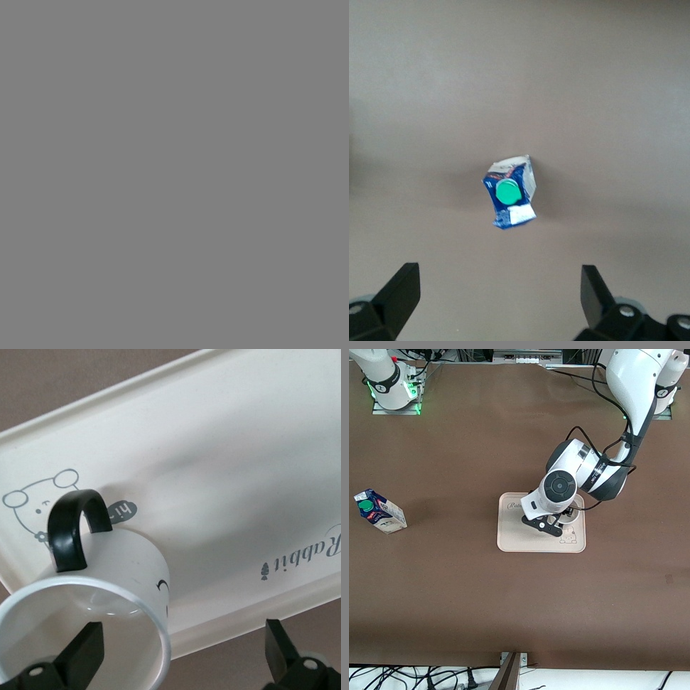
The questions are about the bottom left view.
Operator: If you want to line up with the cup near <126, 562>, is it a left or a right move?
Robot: left
